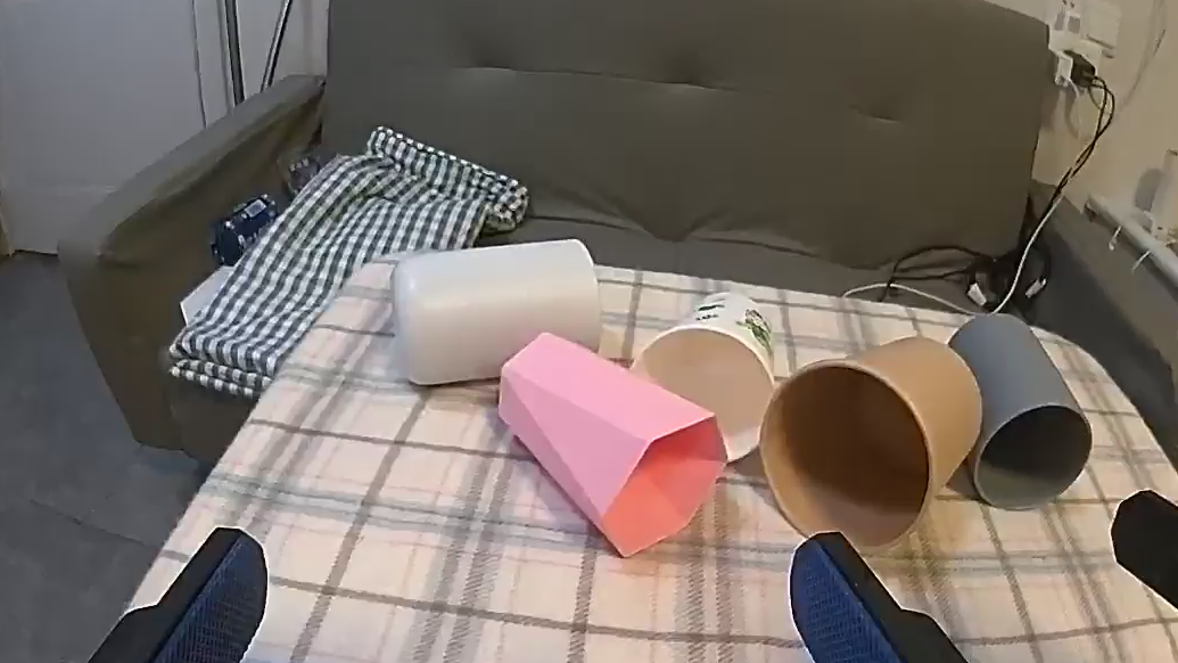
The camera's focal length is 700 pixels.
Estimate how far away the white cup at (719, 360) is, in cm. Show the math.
True size ≈ 5.7 cm
Edge pixels: (680, 323), (768, 405)
Size in pixels = √((768 − 680)² + (405 − 323)²) = 120 px
Distance from the camera = focal length × true size ÷ size in pixels = 700 × 5.7 ÷ 120 = 33.2 cm
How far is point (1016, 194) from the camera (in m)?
0.889
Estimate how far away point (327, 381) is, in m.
0.376
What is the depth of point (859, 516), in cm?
29.4
